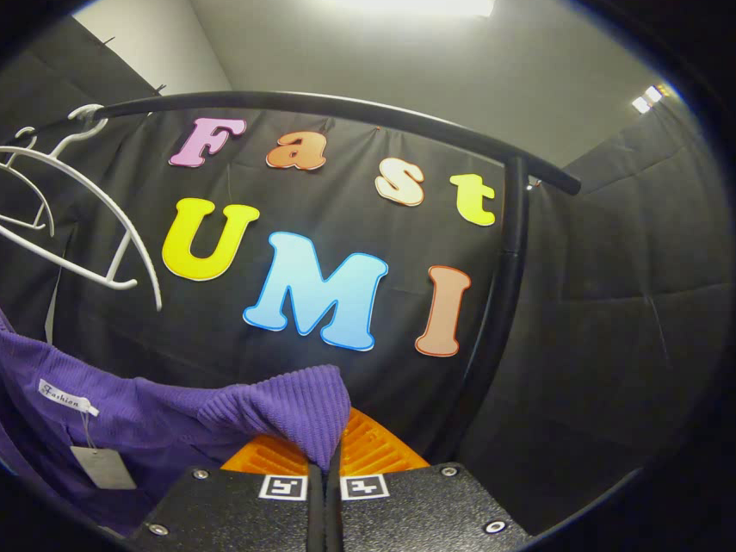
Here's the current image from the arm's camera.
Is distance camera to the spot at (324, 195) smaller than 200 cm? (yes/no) Yes
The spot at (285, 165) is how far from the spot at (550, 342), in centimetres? 108.8 cm
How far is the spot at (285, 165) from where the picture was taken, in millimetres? 910 mm
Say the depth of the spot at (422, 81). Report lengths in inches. 63.4 in
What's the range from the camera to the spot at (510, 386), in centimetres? 69.8 cm
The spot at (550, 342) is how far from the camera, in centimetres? 63.4 cm
